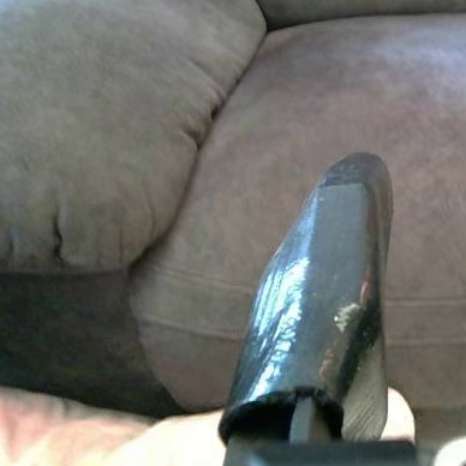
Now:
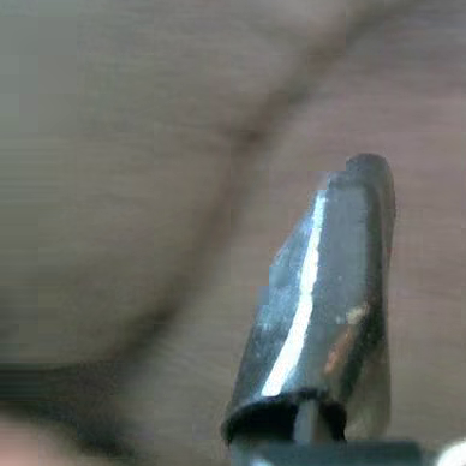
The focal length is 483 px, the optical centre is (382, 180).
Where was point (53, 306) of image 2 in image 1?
[103, 231]
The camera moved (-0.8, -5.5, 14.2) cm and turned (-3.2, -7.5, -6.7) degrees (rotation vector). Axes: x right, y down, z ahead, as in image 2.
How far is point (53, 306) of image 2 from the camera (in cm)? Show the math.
In image 1: (103, 231)
Lens distortion: small
Without the rotation = (103, 231) rotated by (3.2, 7.5, 6.7) degrees = (180, 174)
Disparity in y = 174 - 306 = -132 px
Pixels from centre = 174 - 180 = -6 px
Depth = (focal length * move down - pixels from centre * move ahead) / disparity = (483 * (-5.5) - (-6) * 14.2) / (-132) = (-2656.5 - (-85.2)) / (-132) = -2571.3 / (-132) = 19.5 cm
